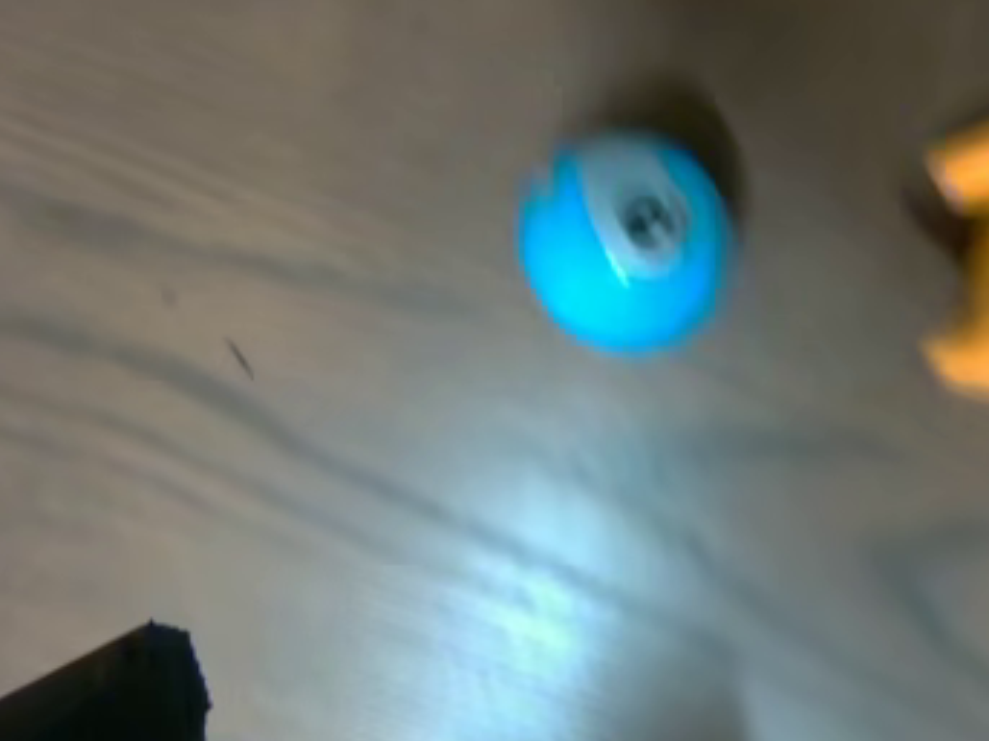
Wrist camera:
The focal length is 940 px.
Question: how far in front of the tool tip is the blue ball, along the approach
Give it in centimeters.
Answer: approx. 15.5 cm

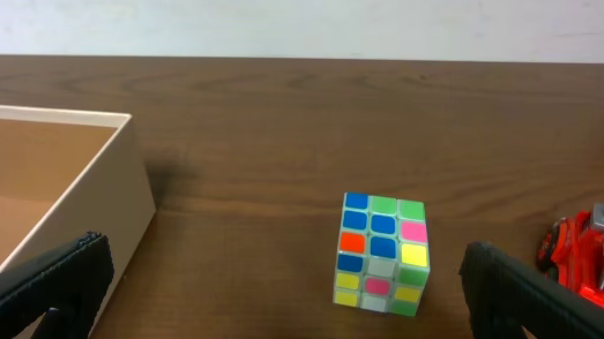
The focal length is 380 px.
Question: how far in front of the tool tip is the box located at <34, 179>, along the approach
Give it in centimeters.
Answer: approx. 19.9 cm

